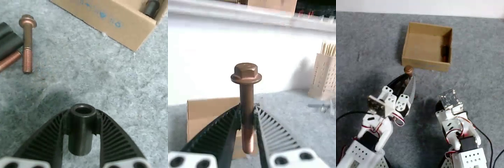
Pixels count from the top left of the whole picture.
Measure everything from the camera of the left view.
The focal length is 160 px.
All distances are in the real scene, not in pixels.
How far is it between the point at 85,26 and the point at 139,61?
87 mm

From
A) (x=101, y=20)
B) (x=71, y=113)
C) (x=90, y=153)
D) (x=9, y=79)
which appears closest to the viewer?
(x=71, y=113)

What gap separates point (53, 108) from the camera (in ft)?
0.539

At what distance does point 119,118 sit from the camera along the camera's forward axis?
16.9 centimetres

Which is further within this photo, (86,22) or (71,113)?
(86,22)

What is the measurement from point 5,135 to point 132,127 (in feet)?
0.408

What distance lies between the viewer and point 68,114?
0.114m

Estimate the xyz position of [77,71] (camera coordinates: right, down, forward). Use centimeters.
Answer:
(-0.8, -1.5, 18.7)

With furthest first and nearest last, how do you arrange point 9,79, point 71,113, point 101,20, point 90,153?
1. point 101,20
2. point 9,79
3. point 90,153
4. point 71,113

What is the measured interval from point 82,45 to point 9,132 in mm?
127

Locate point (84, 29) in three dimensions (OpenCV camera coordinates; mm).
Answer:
(1, -74, 216)

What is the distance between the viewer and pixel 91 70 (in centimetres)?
18.9

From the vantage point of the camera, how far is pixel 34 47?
0.632 feet

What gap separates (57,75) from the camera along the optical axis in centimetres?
18.1

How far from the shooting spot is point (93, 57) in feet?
0.650

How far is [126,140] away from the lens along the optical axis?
89 millimetres

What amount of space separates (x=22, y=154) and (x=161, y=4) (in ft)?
0.886

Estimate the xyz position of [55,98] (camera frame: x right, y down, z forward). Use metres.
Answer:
(-0.030, 0.015, 0.169)

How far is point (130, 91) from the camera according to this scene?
0.185 meters

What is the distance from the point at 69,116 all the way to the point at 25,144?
0.116ft

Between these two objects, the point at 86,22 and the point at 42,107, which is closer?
the point at 42,107

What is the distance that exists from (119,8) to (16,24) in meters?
0.128

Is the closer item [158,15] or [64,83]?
[64,83]
